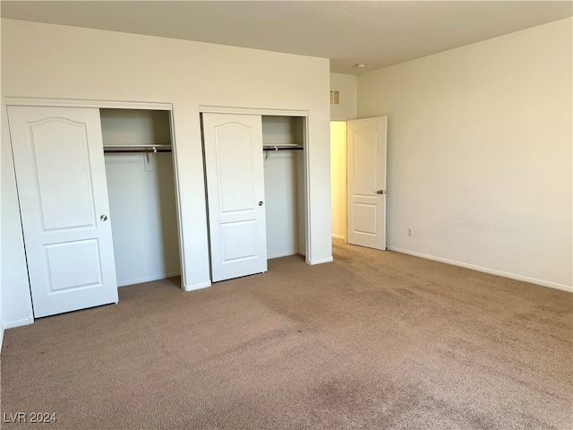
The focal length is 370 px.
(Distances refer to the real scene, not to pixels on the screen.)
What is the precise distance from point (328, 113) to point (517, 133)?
230 centimetres

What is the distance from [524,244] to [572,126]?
4.47ft

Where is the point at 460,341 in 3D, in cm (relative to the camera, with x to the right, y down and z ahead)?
(142, 103, 300)

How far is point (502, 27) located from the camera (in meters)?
3.93

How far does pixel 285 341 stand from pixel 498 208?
318 cm

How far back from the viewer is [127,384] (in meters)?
2.55

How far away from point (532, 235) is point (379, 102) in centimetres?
293

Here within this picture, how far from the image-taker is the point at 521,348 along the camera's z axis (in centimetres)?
288

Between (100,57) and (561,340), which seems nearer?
(561,340)

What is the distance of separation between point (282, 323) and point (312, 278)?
4.39 ft

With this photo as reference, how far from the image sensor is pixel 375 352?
2.88 m

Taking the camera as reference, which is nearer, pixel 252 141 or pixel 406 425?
pixel 406 425

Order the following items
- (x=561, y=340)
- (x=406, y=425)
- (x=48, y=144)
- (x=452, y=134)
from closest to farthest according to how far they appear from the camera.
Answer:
(x=406, y=425) → (x=561, y=340) → (x=48, y=144) → (x=452, y=134)

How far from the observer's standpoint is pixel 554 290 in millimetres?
4035

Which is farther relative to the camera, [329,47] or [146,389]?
[329,47]

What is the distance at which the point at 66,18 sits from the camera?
3281 millimetres

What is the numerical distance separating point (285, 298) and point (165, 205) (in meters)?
1.99

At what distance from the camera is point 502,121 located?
14.2 feet

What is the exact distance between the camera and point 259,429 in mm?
2100

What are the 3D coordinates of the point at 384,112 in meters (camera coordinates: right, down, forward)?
(1.55, -1.62, 5.80)

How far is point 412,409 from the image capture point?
2229 mm

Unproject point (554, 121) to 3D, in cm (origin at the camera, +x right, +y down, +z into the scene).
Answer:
(285, -99, 391)

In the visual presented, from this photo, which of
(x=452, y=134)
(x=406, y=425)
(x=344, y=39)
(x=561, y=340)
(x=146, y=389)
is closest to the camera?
(x=406, y=425)
